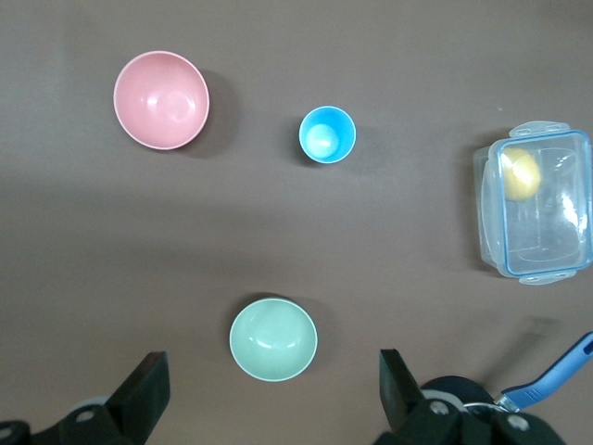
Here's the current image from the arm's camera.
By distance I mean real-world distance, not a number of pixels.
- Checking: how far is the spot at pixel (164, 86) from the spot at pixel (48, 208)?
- Close to 0.274 meters.
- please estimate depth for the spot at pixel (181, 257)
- 0.586 meters from the camera.
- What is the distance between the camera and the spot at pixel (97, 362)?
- It's about 0.603 meters away.
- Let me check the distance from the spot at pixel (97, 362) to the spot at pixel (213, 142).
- roughly 0.420 meters
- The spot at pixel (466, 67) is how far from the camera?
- Roughly 0.554 meters from the viewpoint.
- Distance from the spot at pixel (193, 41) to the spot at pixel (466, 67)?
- ~0.425 meters
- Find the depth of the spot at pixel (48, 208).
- Estimated at 0.574 meters.
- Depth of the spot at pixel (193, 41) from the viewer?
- Looks like 0.545 meters.
